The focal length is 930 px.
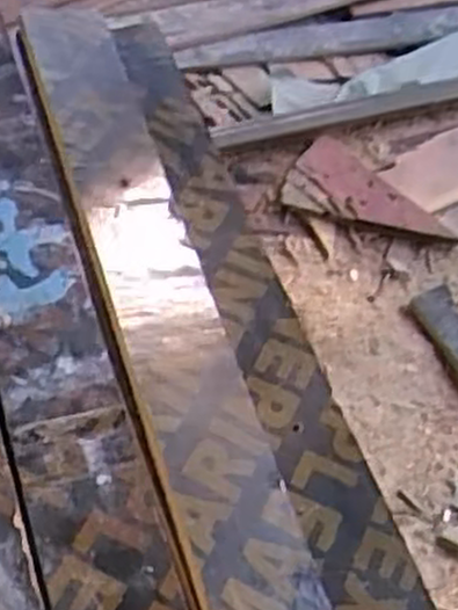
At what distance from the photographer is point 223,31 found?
70.47 inches

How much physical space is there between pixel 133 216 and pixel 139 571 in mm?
233

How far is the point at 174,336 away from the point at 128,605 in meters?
0.164

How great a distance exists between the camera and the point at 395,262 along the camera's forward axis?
0.825 metres

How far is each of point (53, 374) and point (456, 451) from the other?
361mm

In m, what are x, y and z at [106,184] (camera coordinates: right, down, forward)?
(-0.077, -0.075, 0.585)

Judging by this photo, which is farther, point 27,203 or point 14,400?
point 27,203

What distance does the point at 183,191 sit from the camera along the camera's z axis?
615 mm

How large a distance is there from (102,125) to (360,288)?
0.943ft

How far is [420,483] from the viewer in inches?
27.32

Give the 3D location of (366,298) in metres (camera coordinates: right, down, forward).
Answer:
(0.117, -0.005, 0.801)

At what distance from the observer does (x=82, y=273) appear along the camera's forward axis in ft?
1.748

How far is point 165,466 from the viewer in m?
0.487

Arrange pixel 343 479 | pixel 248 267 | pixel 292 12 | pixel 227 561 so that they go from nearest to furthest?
pixel 227 561
pixel 343 479
pixel 248 267
pixel 292 12

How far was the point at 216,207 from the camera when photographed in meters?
0.614

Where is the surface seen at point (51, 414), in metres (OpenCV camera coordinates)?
(-0.092, 0.057, 0.476)

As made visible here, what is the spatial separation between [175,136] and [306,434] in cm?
24.3

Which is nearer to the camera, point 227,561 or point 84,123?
point 227,561

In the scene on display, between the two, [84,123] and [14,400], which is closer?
[14,400]

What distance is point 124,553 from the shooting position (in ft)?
1.444

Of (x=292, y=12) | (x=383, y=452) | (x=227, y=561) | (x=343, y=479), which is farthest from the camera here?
(x=292, y=12)

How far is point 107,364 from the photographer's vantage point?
0.501m

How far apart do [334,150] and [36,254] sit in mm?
396
